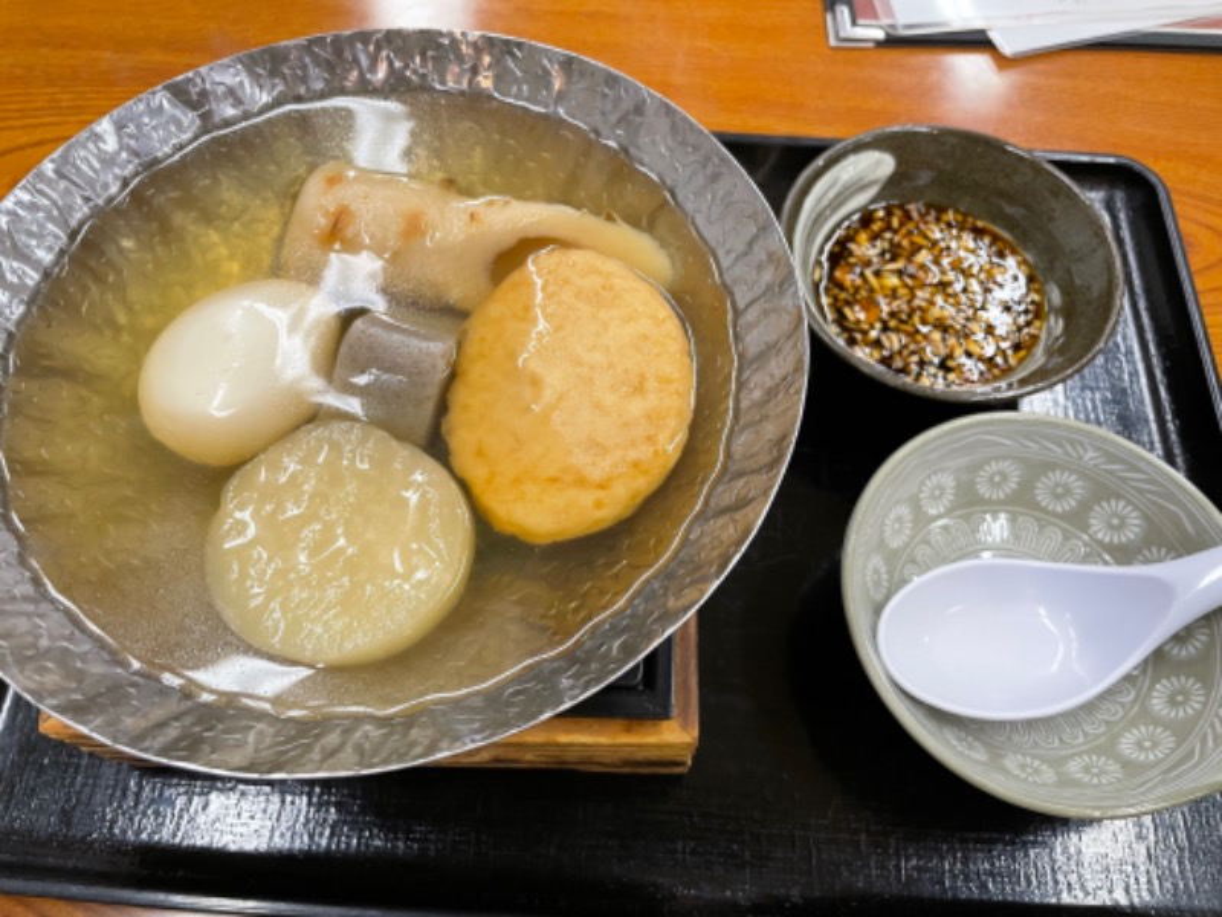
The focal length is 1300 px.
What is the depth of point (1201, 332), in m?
0.433
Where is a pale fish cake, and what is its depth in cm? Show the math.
Position in the image: (567, 398)
Edge pixels: (530, 541), (607, 257)
Apparent size = √((607 - 530)² + (541 - 257)²) = 294 px
Physical size ≈ 7.5 cm
Depth = focal length · physical size / apparent size = 1300 · 7.5 / 294 = 33.2 cm
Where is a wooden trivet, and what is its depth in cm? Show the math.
Position in the image: (552, 734)
Edge pixels: (43, 734), (698, 729)
Apparent size = √((698 - 43)² + (734 - 729)²) = 655 px
Physical size ≈ 16.7 cm
Depth = focal length · physical size / apparent size = 1300 · 16.7 / 655 = 33.1 cm
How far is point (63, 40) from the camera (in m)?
0.494
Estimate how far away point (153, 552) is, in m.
0.325
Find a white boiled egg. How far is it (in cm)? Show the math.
Position in the image: (239, 370)
Edge pixels: (153, 434), (330, 301)
Apparent size = √((330 - 153)² + (434 - 301)²) = 221 px
Physical size ≈ 5.8 cm
Depth = focal length · physical size / apparent size = 1300 · 5.8 / 221 = 34.1 cm
